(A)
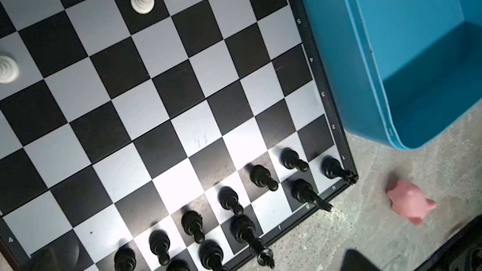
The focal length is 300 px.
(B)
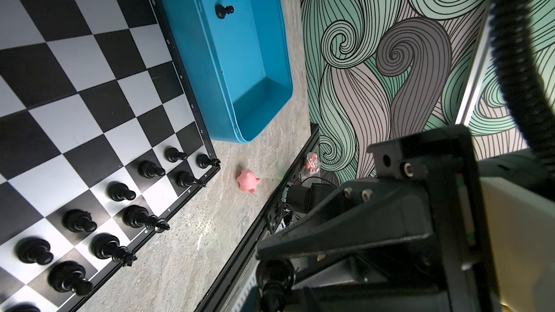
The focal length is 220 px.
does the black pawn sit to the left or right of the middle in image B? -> left
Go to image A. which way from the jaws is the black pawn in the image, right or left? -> left
